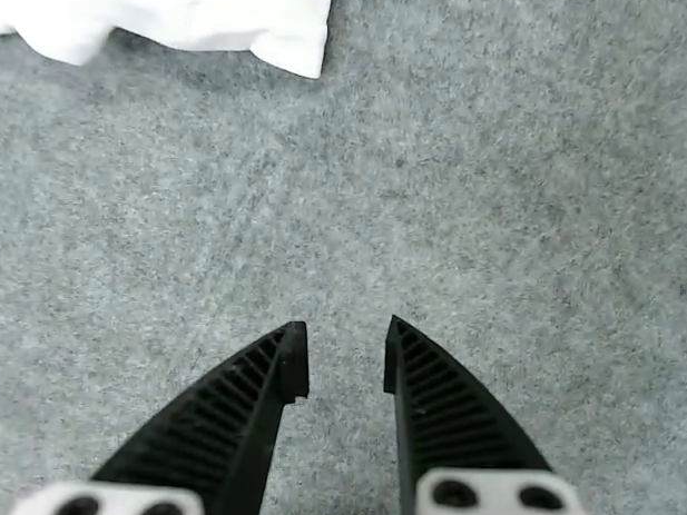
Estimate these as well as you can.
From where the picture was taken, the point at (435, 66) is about 0.21 m away.
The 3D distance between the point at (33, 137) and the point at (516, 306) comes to 0.23 m.
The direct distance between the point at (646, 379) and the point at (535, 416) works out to 0.06 m.
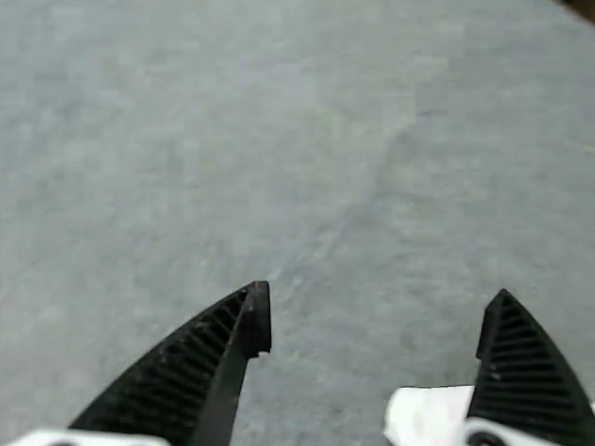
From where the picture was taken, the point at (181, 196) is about 0.35 m away.
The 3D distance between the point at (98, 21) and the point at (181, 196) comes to 0.17 m.
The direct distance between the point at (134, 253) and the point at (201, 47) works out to 0.18 m.
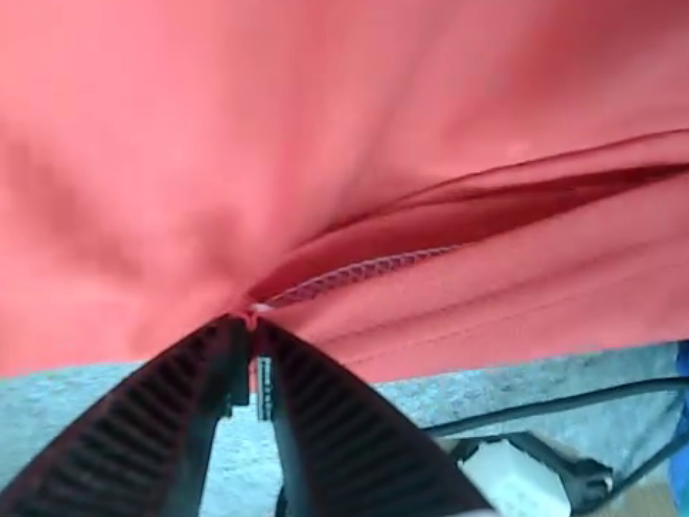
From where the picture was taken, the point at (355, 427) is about 0.10 m away.
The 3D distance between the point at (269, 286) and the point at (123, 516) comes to 0.08 m.
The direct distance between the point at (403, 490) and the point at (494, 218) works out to 0.09 m.
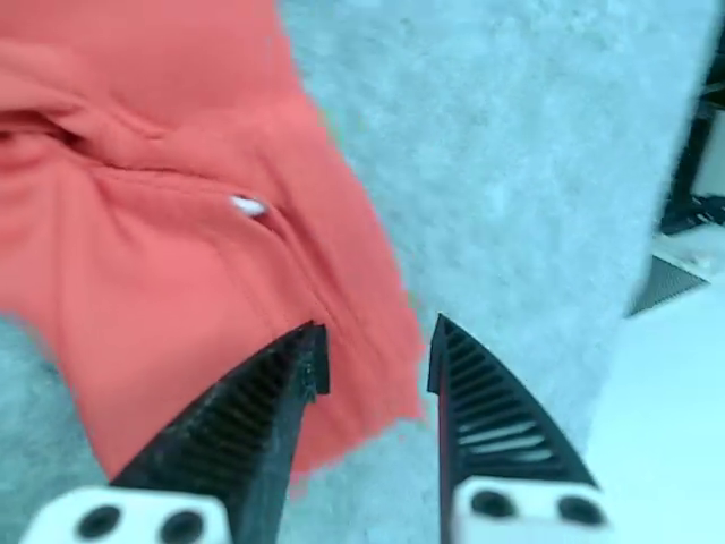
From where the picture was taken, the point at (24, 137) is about 0.13 m away.
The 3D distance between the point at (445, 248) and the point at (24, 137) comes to 0.16 m.
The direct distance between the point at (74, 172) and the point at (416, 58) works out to 0.12 m.
